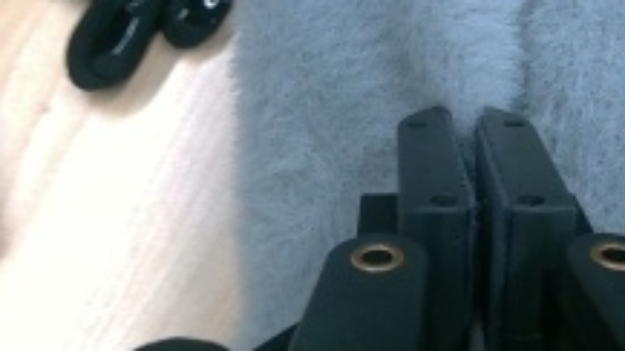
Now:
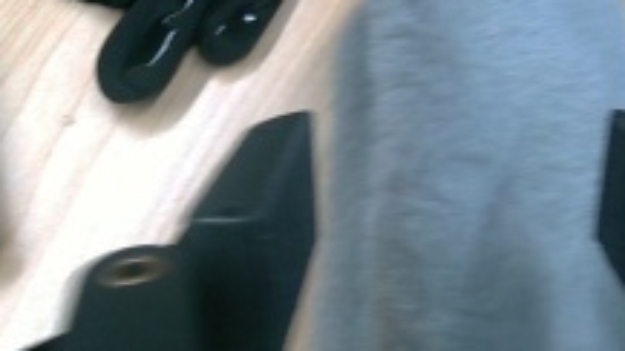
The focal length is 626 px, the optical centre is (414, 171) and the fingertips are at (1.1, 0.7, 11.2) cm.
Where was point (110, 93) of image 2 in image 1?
[80, 82]
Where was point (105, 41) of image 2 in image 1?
[73, 30]
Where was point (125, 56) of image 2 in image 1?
[92, 44]
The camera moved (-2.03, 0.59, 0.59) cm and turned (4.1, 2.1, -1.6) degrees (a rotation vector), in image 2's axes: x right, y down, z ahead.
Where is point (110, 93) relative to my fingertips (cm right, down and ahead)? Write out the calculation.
Same point in image 1: (80, 82)
Lens distortion: small
With the camera's turn undone = (80, 82) rotated by (-4.1, -2.1, 1.6) degrees = (55, 116)
Disparity in x = 55 - 110 = -55 px
Pixels from centre = 55 - 414 = -359 px
Depth = (focal length × move right - pixels from centre × move ahead) / disparity = (626 × (-2.03) - (-359) × 0.59) / (-55) = (-1270.78 - (-211.81)) / (-55) = -1058.97 / (-55) = 19.3 cm
Right of the camera = (x - centre x) × depth / focal length = (110 - 414) × 19.3 / 626 = -9.4 cm
Down from the camera = (y - centre y) × depth / focal length = (93 - 171) × 19.3 / 626 = -2.4 cm
From the fingertips = (right, down, depth) - fingertips = (-9.4, -2.4, 19.3) - (1.1, 0.7, 11.2) = (-10.5, -3.1, 8.1) cm
Between the fingers? no
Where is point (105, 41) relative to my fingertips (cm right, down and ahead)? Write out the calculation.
Same point in image 1: (73, 30)
Lens distortion: small
With the camera's turn undone = (73, 30) rotated by (-4.1, -2.1, 1.6) degrees = (51, 64)
Disparity in x = 51 - 105 = -54 px
Pixels from centre = 51 - 414 = -363 px
Depth = (focal length × move right - pixels from centre × move ahead) / disparity = (626 × (-2.03) - (-363) × 0.59) / (-54) = (-1270.78 - (-214.17)) / (-54) = -1056.61 / (-54) = 19.6 cm
Right of the camera = (x - centre x) × depth / focal length = (105 - 414) × 19.6 / 626 = -9.7 cm
Down from the camera = (y - centre y) × depth / focal length = (41 - 171) × 19.6 / 626 = -4.1 cm
From the fingertips = (right, down, depth) - fingertips = (-9.7, -4.1, 19.6) - (1.1, 0.7, 11.2) = (-10.8, -4.8, 8.4) cm
Between the fingers? no
